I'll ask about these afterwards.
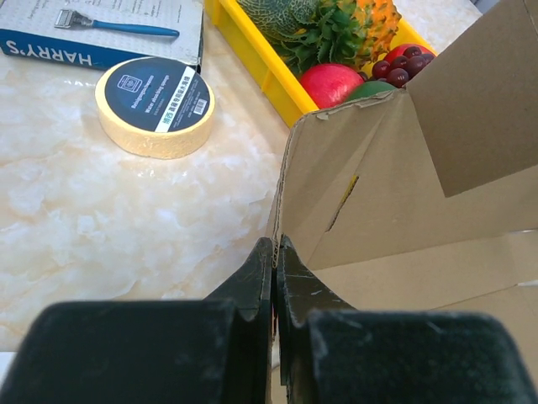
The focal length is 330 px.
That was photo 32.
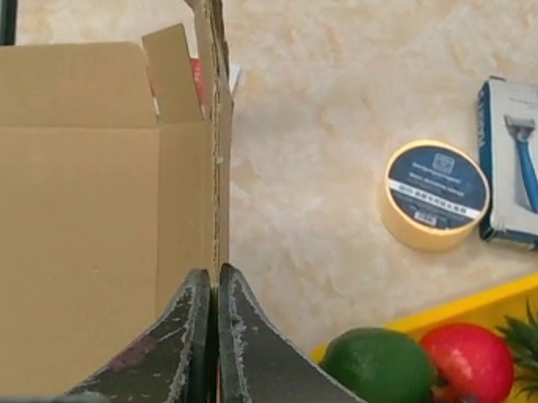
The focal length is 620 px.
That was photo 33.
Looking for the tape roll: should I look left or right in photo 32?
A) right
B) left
B
